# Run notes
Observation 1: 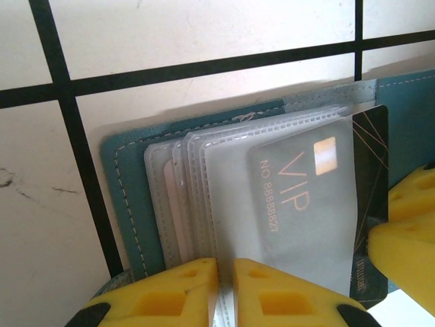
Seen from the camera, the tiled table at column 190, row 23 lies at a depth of 8.1 cm.
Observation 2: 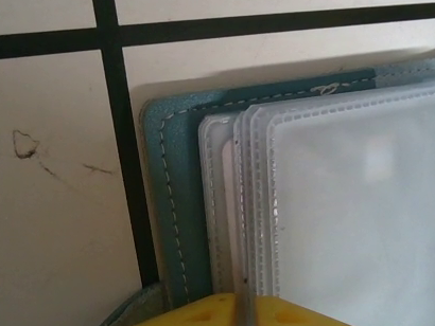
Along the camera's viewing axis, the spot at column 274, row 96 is 9.1 cm out.
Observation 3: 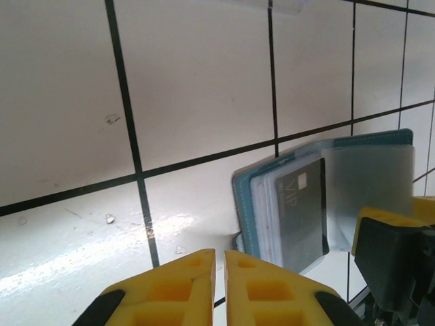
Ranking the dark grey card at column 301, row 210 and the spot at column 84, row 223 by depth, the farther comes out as the dark grey card at column 301, row 210.
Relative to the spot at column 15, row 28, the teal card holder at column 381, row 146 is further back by 9.4 cm.
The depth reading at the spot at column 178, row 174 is 14.9 cm.
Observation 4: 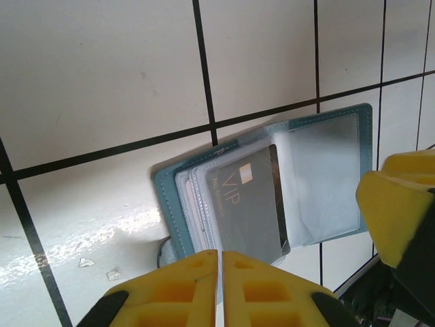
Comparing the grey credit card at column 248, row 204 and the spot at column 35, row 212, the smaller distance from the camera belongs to the spot at column 35, row 212.
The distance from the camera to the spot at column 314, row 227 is 23.2 cm.
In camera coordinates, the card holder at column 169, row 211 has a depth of 14.6 cm.
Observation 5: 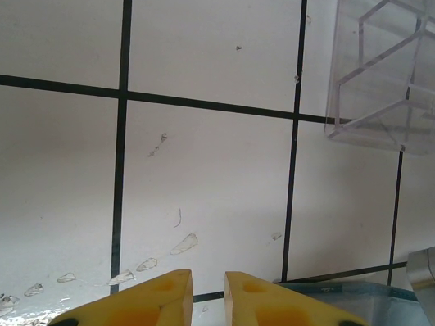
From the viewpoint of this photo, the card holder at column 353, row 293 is 21.9 cm away.
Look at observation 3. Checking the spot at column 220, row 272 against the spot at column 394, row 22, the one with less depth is the spot at column 220, row 272.
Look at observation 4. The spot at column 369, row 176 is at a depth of 12.0 cm.
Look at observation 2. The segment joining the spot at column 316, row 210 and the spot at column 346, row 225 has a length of 1.0 cm.
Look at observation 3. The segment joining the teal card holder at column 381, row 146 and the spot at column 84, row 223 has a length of 19.9 cm.
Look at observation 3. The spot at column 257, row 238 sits 18.3 cm from the camera.
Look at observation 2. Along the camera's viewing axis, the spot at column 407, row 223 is 10.4 cm out.
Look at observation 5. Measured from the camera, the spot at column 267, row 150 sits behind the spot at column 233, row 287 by 10.5 cm.
